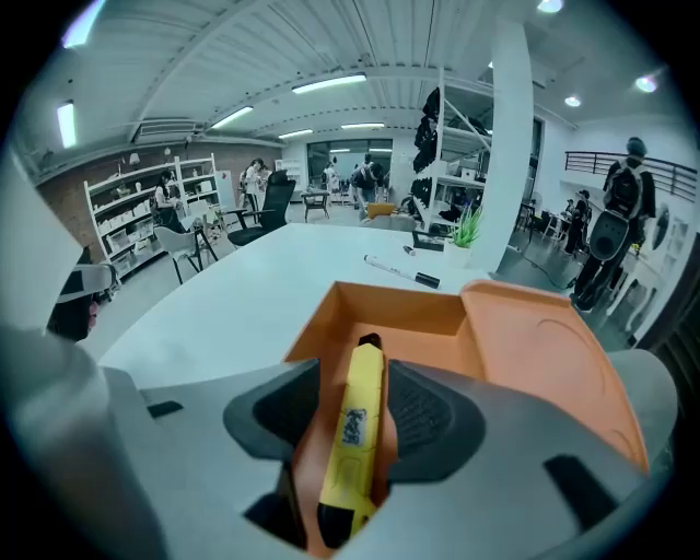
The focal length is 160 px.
Measured from the camera, is the spot at column 482, row 300 farther than the spot at column 447, row 217? (yes/no)
no
Measured from the camera, is the spot at column 314, row 154 farther than the spot at column 230, row 199? (yes/no)
yes
Measured from the camera, is the spot at column 252, row 288 farther than the spot at column 270, row 329? (yes/no)
yes
